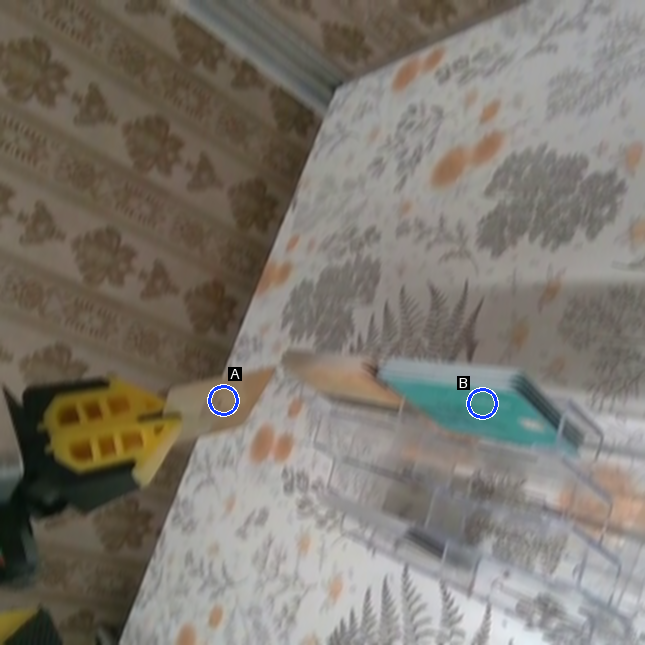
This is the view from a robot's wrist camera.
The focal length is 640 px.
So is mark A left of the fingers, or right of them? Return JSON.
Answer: {"answer": "left"}
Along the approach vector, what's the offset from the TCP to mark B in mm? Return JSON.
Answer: {"answer_mm": 178}
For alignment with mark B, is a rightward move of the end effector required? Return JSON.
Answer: {"answer": true}
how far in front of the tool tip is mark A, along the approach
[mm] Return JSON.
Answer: {"answer_mm": 248}
